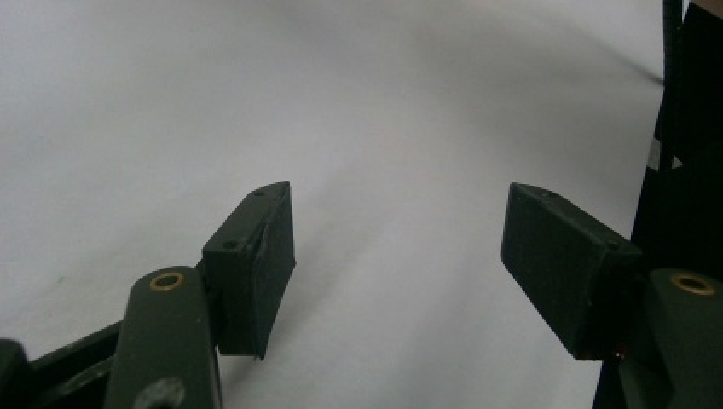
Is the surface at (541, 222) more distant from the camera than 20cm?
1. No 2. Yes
1
